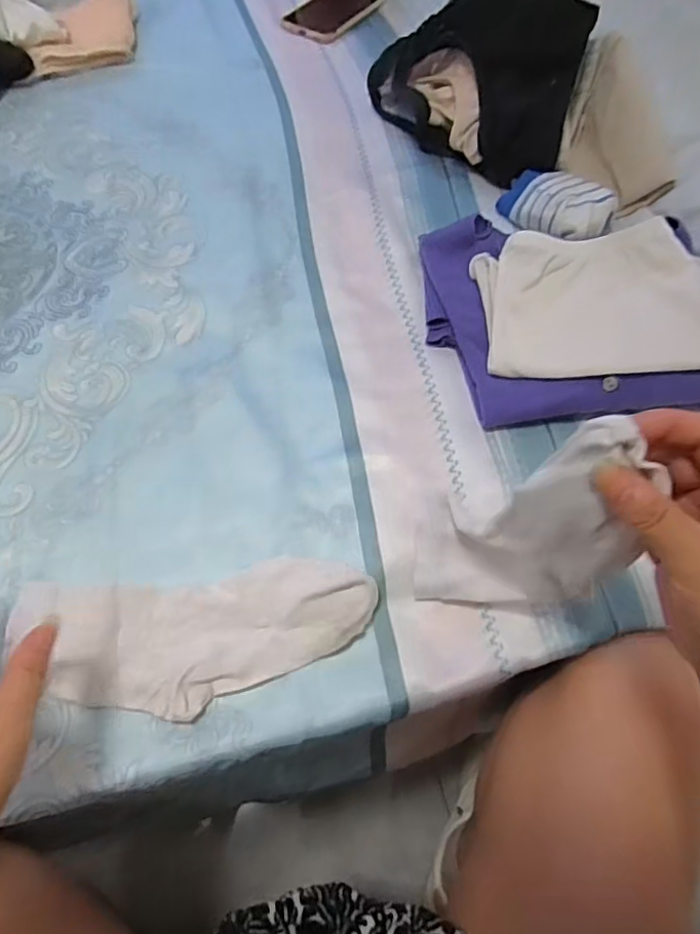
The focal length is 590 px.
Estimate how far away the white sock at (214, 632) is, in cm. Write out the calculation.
Endpoints: (4, 642), (378, 602)
Physical size ~ 24.1 cm
Size in pixels = sqrt((378 - 4)**2 + (642 - 602)**2) = 376 px
Distance from the camera = focal length * physical size / size in pixels = 590 * 24.1 / 376 = 37.8 cm
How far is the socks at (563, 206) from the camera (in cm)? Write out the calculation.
Endpoints: (502, 195), (613, 218)
Physical size ~ 11.2 cm
Size in pixels = sqrt((613 - 502)**2 + (218 - 195)**2) = 113 px
Distance from the camera = focal length * physical size / size in pixels = 590 * 11.2 / 113 = 58.5 cm
